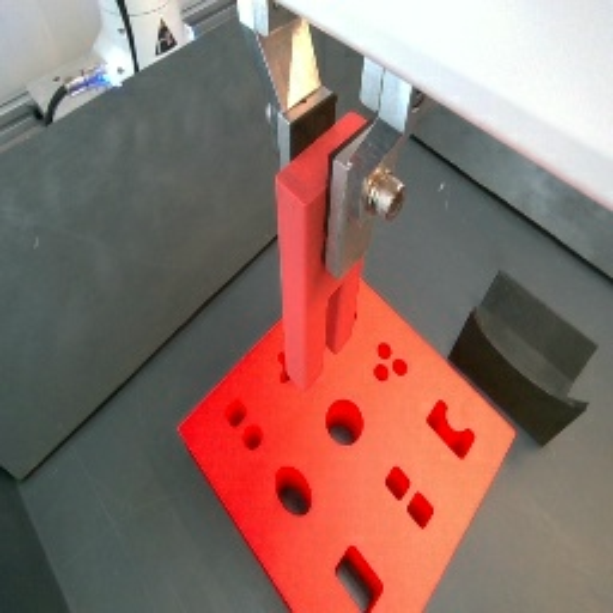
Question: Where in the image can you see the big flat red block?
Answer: 362,456

